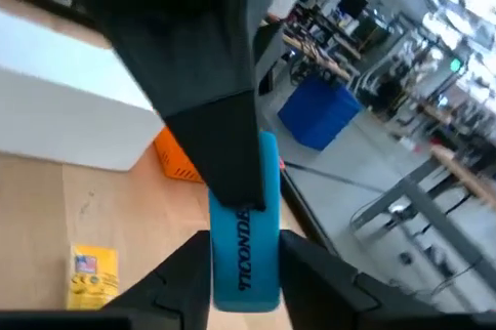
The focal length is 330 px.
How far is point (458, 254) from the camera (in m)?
2.141
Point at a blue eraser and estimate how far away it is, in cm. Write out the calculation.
Position in the image: (245, 230)
Endpoints: (210, 222), (279, 222)
Size in pixels = 279 - 210 = 69 px
Physical size ≈ 2.0 cm
Distance = focal length × physical size / size in pixels = 330 × 2.0 / 69 = 9.6 cm
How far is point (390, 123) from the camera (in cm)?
513.2
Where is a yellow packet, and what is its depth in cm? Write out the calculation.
Position in the image: (94, 264)
Endpoints: (69, 276), (116, 279)
Size in pixels = √((116 - 69)² + (279 - 276)²) = 47 px
Physical size ≈ 3.0 cm
Distance = focal length × physical size / size in pixels = 330 × 3.0 / 47 = 21.1 cm
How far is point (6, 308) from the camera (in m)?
0.194
